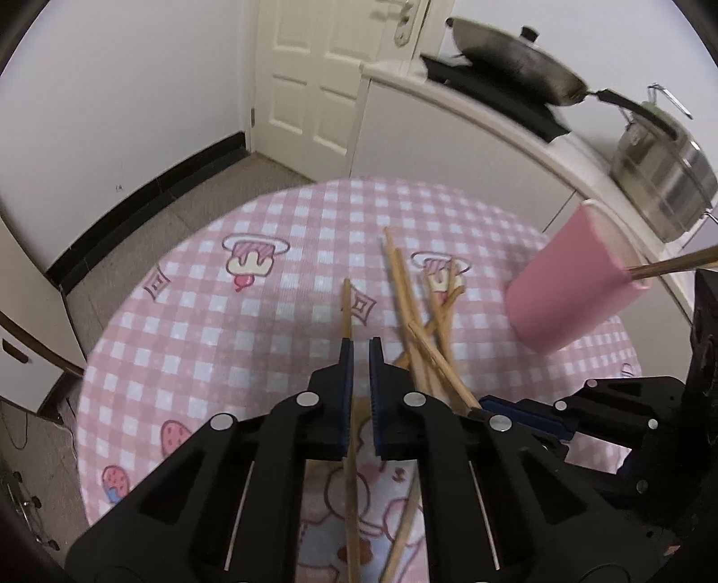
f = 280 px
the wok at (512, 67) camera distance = 32.7 centimeters.
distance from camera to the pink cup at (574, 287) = 14.5 centimeters.
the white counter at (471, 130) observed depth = 35.9 centimeters.
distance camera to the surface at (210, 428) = 6.1 centimeters.
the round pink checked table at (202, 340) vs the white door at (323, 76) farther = The white door.
